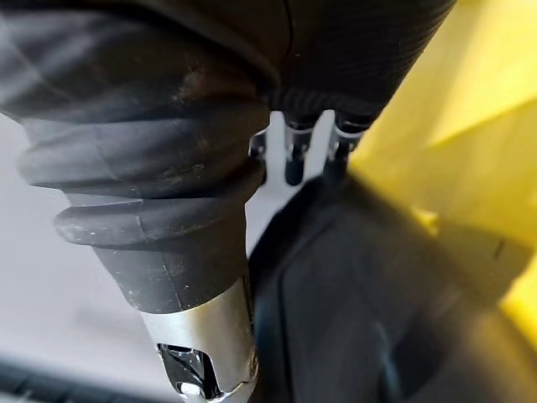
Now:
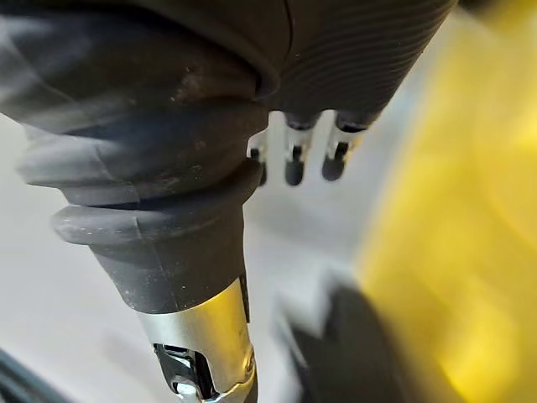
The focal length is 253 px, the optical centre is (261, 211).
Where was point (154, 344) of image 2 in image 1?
on the gripper
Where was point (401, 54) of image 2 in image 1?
on the gripper
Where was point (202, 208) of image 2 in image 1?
on the gripper
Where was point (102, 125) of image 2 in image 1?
on the gripper
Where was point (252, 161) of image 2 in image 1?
on the gripper
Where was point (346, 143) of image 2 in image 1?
on the gripper
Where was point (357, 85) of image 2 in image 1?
on the gripper
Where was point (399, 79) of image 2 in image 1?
on the gripper
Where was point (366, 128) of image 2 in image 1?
on the gripper
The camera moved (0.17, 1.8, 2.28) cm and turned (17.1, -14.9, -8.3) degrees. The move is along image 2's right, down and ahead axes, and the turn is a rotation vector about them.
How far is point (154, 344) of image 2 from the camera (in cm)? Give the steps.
Match in image 1: it moves with the camera, so can't triangulate
Depth by eye ~ 8.5 cm
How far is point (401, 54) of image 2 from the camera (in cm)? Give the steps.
Match in image 1: it moves with the camera, so can't triangulate
Depth by eye ~ 7.3 cm
